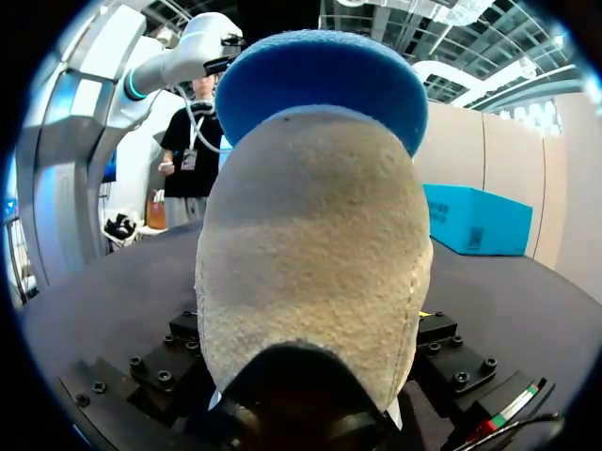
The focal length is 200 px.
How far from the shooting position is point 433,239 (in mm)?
439

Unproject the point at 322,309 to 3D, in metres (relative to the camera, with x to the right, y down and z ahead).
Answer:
(0.002, 0.018, 0.044)

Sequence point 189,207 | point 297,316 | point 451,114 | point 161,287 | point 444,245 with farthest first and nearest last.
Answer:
1. point 451,114
2. point 189,207
3. point 444,245
4. point 161,287
5. point 297,316

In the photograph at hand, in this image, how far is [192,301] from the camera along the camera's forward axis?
15.3 cm

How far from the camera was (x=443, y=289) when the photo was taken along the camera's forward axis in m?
0.20

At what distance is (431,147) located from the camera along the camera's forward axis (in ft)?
5.20

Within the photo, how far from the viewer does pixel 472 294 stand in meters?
0.18

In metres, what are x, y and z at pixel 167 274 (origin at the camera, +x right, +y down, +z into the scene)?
(-0.178, 0.053, 0.189)

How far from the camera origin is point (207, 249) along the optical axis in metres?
0.05

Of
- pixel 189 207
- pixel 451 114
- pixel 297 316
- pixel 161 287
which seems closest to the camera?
pixel 297 316

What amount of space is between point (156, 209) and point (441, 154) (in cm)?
281.9

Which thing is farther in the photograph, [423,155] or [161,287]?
[423,155]

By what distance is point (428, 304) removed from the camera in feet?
0.56

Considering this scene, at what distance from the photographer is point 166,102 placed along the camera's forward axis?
6.838ft

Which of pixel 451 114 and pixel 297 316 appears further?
pixel 451 114

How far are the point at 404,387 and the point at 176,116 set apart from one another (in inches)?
54.51

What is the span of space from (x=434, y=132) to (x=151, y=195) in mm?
3056

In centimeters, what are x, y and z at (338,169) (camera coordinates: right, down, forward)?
(0.6, -1.6, 5.0)

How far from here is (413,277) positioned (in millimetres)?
50

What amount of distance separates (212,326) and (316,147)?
0.194 feet

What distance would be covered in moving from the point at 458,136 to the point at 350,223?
2184 mm

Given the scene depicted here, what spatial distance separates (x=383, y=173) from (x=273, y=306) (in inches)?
1.81

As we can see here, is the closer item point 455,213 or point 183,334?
point 183,334
